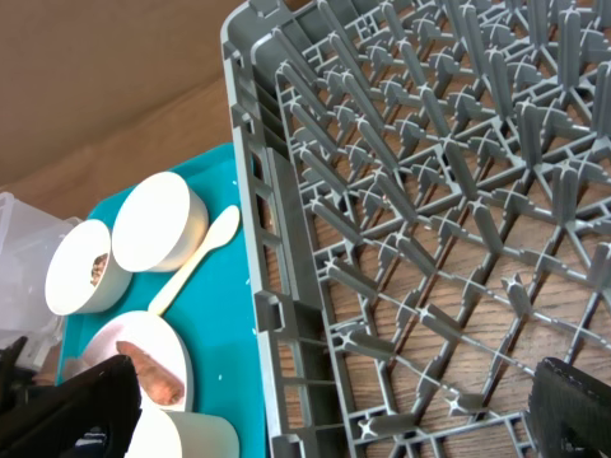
Prompt: Work out which of the surface at (144,331) and the surface at (348,199) is closer to the camera.
Response: the surface at (348,199)

Prompt: The surface at (120,107) is how far from the surface at (339,347)?
Response: 53.3 centimeters

Prompt: distance camera the surface at (308,331)
Response: 33.9 centimeters

Prompt: Let me know the depth of the surface at (167,354).
Response: 44.0 centimeters

Prompt: How much is the distance from the surface at (167,354) to the surface at (308,331)?
Response: 18.4 centimeters

Prompt: From the camera's point of view, is the surface at (339,347) more than 80 centimeters away? (Y/N)
Response: N

Prompt: Is the surface at (120,107) at less than 90 centimeters from the camera? (Y/N)
Response: Y

